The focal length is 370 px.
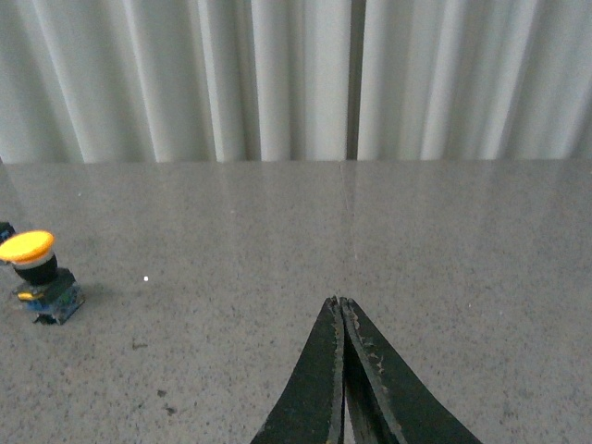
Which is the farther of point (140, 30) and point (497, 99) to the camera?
point (497, 99)

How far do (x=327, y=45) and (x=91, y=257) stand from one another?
47.4 cm

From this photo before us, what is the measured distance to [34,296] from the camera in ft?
0.98

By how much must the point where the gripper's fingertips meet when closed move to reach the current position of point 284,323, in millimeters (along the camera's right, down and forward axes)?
(-18, 62, 222)

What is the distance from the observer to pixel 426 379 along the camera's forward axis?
0.27 m

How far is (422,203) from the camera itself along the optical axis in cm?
51.6

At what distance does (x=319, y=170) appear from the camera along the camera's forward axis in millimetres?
622

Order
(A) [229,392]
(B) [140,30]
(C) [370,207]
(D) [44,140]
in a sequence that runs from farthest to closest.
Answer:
(D) [44,140] > (B) [140,30] > (C) [370,207] > (A) [229,392]

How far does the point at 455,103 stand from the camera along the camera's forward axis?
64.4 cm

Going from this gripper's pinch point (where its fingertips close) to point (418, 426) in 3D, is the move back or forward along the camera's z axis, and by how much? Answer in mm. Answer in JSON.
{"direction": "back", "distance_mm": 42}

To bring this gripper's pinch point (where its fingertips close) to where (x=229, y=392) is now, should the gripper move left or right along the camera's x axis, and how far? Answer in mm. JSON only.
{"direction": "left", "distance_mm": 56}

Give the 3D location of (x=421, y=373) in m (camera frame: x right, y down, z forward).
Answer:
(0.094, 0.111, 0.276)

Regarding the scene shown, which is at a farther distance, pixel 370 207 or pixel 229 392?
pixel 370 207

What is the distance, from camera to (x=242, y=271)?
38.6 cm

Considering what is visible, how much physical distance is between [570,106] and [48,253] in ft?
2.59

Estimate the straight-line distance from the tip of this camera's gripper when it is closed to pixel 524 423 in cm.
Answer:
22.8

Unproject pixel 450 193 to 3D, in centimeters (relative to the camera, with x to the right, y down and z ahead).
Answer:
(22.7, -4.8, 53.8)

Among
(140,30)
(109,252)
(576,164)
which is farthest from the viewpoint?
(576,164)

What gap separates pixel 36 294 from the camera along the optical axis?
29.7 cm

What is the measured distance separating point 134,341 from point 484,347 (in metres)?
0.29

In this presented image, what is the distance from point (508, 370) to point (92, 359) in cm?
32.3

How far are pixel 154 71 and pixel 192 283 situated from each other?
421mm

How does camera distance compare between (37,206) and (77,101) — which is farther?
(77,101)

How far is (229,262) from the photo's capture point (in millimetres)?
401

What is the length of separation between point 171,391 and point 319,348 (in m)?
0.23

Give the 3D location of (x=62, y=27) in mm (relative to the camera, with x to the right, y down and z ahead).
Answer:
(-373, -318, 582)

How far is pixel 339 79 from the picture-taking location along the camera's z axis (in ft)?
2.04
